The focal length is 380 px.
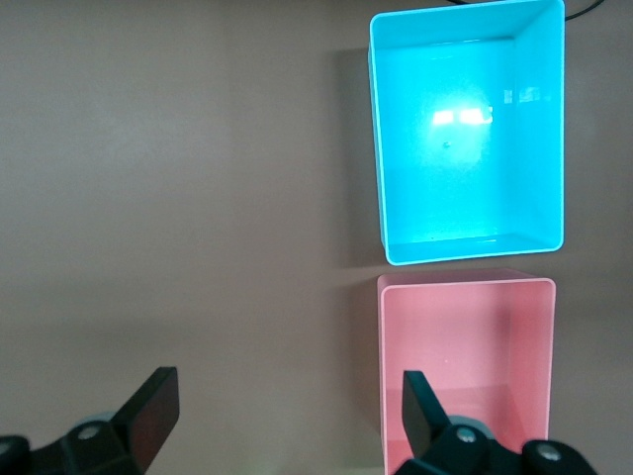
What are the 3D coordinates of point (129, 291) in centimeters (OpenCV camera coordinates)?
(-31.4, 8.7, 63.0)

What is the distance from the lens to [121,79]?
1.907ft

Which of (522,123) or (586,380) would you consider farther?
(586,380)

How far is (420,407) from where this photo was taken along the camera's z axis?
120 millimetres

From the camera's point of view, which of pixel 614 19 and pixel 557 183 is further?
pixel 614 19

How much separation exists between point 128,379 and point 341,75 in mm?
614

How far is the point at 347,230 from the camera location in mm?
613

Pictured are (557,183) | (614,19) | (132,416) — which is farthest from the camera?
(614,19)

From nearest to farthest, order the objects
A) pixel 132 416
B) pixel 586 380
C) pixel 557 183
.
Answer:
pixel 132 416
pixel 557 183
pixel 586 380

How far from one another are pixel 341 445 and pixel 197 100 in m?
0.625

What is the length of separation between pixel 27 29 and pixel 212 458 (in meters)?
0.755

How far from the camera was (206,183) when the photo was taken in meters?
0.604

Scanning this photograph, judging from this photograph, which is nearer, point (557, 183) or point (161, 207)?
point (557, 183)

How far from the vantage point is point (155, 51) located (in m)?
0.575

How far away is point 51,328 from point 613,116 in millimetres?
967

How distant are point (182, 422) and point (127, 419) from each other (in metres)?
0.637

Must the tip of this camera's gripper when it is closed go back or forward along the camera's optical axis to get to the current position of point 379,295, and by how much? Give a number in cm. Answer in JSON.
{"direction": "forward", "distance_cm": 41.4}

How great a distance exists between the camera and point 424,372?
650 millimetres

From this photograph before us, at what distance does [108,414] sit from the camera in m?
0.662

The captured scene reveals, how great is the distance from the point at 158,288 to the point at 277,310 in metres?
0.199

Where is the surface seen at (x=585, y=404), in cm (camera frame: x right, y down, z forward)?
(45.8, 28.5, 65.3)

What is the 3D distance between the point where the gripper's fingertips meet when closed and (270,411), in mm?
555

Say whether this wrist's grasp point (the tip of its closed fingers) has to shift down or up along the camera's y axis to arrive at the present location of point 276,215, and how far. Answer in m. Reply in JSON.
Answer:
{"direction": "up", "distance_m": 0.097}

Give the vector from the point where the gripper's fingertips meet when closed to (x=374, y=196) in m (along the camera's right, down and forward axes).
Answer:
(0.098, -0.127, 0.442)

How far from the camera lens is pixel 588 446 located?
26.18 inches

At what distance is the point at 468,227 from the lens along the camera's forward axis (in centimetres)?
61.4

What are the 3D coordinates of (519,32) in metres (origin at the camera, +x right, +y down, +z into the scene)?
(0.292, -0.301, 0.551)
